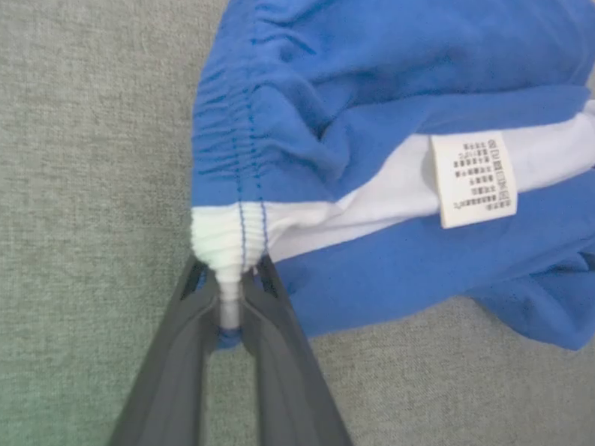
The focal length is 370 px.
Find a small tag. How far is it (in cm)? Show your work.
Pixel: (473, 163)
Opposite edges: (469, 133), (481, 221)
Size in the image = √((481 - 469)² + (221 - 133)²) = 89 px
Physical size ≈ 2.6 cm
Distance from the camera = focal length × physical size / size in the image = 370 × 2.6 / 89 = 10.8 cm
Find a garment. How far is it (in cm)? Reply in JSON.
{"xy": [396, 43], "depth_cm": 8.8}
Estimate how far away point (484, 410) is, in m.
0.15
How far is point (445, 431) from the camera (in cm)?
13.8
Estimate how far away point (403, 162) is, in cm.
10.4
